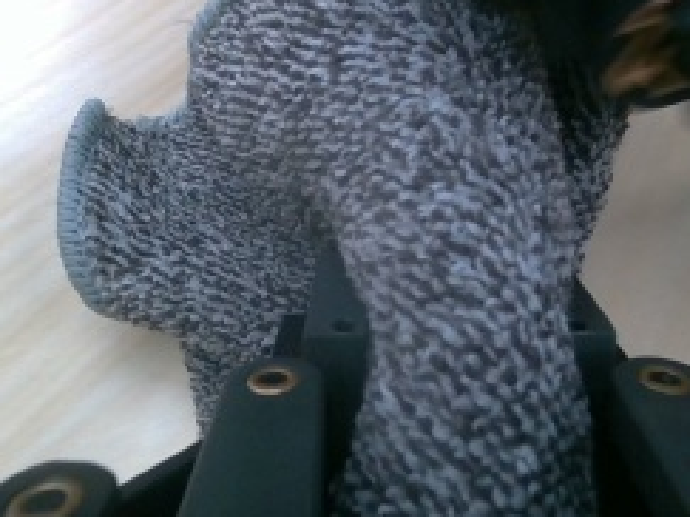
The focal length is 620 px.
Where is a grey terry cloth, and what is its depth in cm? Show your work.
Position in the image: (376, 129)
Opposite edges: (192, 44), (588, 459)
Size in pixels = √((588 − 192)² + (459 − 44)²) = 574 px
Physical size ≈ 8.2 cm
Depth = focal length × physical size ÷ size in pixels = 620 × 8.2 ÷ 574 = 8.9 cm
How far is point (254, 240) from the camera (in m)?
0.12
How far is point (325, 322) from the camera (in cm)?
8.1
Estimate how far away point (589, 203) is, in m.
0.11
